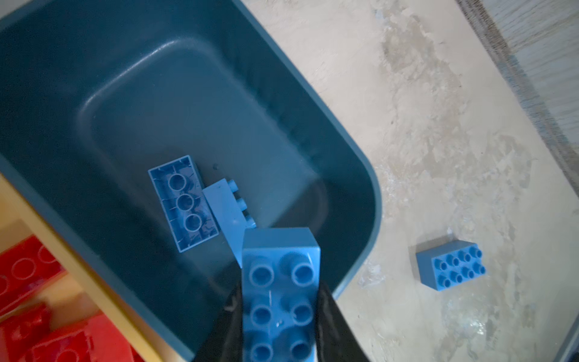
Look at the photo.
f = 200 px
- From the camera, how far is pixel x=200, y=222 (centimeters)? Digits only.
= 16.2
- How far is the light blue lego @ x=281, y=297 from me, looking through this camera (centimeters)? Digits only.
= 8.0
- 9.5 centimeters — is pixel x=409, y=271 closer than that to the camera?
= no
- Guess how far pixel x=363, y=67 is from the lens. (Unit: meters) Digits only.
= 0.229
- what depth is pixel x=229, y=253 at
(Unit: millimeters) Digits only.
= 173
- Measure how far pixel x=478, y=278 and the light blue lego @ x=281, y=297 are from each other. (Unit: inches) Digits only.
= 11.6
